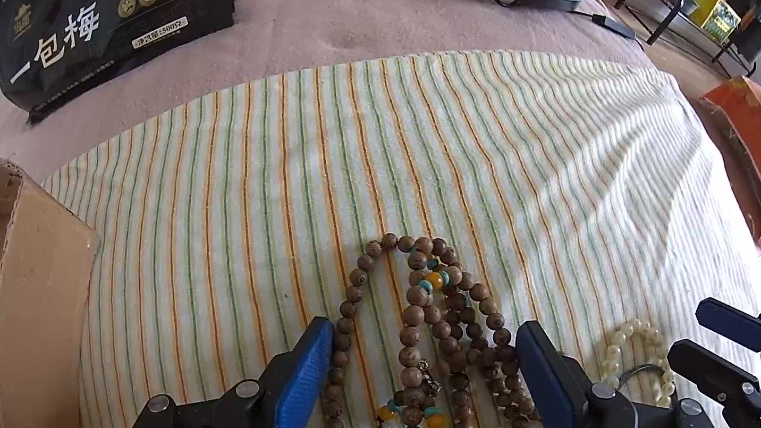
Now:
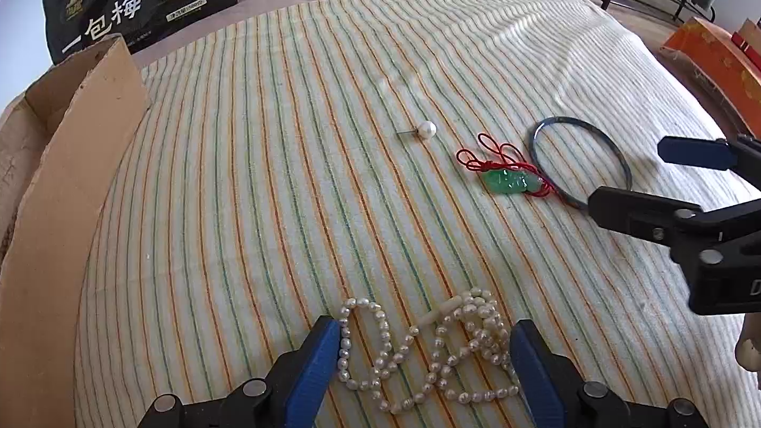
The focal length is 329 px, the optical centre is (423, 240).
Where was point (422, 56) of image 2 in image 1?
[505, 264]
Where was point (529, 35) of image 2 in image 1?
[632, 192]
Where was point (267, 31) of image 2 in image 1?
[261, 130]
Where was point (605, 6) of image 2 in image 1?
[652, 41]
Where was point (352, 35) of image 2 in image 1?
[400, 187]
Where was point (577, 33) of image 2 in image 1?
[676, 175]
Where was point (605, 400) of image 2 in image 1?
on the gripper
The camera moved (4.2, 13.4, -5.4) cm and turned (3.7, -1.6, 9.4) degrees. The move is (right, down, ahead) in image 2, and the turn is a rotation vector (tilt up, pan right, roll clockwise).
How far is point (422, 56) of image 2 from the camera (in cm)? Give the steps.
Same point in image 1: (505, 264)
Lens distortion: too large to triangulate
Estimated depth ≈ 19.1 cm
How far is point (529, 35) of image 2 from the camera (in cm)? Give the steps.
Same point in image 1: (632, 192)
Lens distortion: too large to triangulate
Estimated depth ≈ 23.0 cm
